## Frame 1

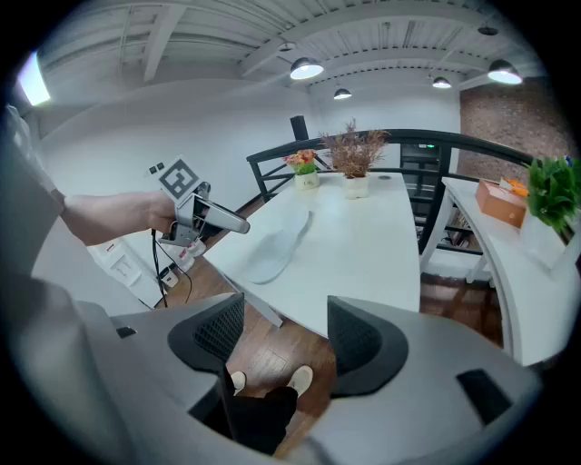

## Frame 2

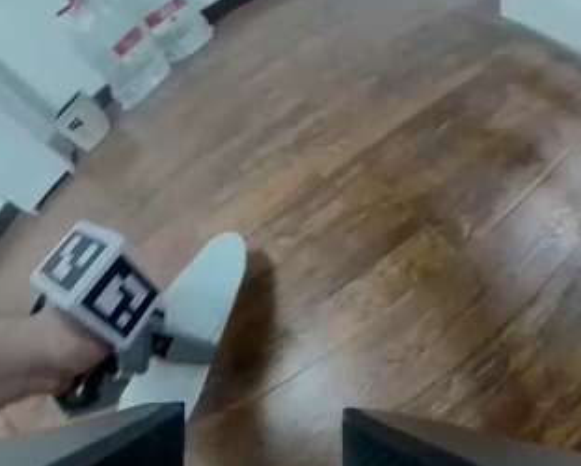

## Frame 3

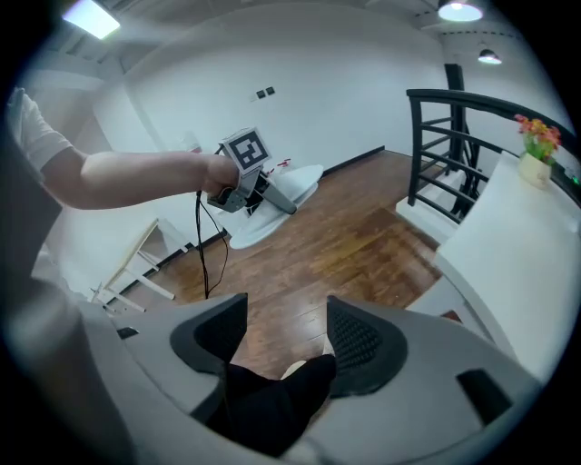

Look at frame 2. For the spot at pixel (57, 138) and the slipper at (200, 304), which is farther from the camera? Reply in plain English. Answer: The spot at pixel (57, 138) lies farther out.
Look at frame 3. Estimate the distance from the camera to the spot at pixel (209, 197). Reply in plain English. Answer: Its depth is about 0.8ft.
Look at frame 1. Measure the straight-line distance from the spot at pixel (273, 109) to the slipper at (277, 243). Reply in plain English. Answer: That's roughly 13.5ft.
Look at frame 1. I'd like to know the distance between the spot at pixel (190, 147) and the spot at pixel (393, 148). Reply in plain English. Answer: About 16.6ft apart.
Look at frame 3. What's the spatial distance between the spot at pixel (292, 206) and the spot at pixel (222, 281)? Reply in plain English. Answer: I'd say 4.6ft.
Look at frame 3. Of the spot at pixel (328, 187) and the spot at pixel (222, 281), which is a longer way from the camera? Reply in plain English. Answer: The spot at pixel (328, 187) lies farther out.
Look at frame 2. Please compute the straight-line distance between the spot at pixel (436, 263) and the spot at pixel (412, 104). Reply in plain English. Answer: I get 1.1ft.
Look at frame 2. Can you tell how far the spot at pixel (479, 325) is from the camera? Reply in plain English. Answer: Somewhere near 1.0ft.
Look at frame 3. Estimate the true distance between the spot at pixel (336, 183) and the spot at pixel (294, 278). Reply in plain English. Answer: Roughly 5.0ft.
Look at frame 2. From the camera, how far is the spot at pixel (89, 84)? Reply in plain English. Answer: It's 4.0ft away.
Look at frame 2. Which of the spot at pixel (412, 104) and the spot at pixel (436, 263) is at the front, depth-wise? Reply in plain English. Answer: It looks like the spot at pixel (436, 263) is nearer.
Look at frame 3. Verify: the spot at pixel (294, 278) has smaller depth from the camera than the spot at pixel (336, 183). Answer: yep
